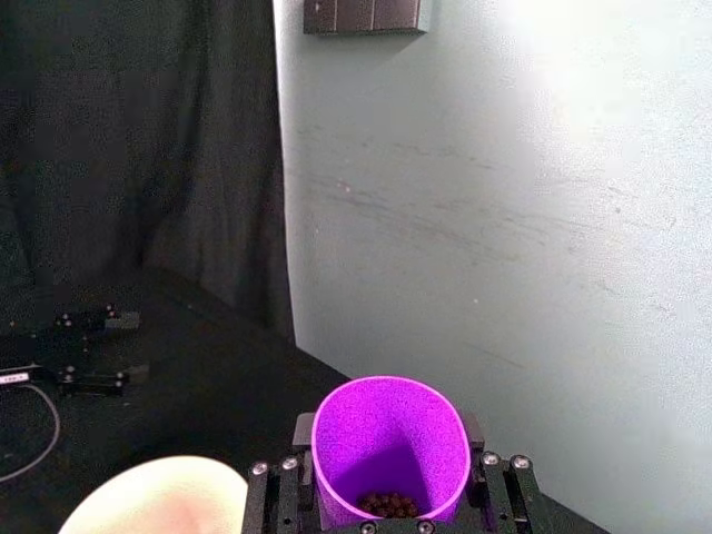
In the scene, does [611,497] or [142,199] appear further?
[142,199]

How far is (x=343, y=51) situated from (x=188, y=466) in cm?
76.3

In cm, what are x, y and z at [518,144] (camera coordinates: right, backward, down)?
(25.0, -66.8, -18.9)

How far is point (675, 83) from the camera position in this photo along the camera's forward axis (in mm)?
528

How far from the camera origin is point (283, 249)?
0.971 metres

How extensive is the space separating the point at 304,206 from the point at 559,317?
591mm

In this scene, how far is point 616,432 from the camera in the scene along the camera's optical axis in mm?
680

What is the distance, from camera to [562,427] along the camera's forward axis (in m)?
0.738

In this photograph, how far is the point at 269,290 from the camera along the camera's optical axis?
99.6 centimetres

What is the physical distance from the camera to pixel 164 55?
31.55 inches

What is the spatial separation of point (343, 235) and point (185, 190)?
34.8 cm

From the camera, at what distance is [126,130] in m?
0.808

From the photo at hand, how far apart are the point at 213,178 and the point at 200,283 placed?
0.788ft

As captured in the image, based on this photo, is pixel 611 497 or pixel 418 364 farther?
pixel 418 364

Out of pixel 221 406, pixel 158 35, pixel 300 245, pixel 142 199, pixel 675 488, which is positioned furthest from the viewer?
pixel 300 245

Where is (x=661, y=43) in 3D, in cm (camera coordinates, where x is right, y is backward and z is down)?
(37.1, -52.7, -27.2)

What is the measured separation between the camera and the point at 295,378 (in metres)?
0.600
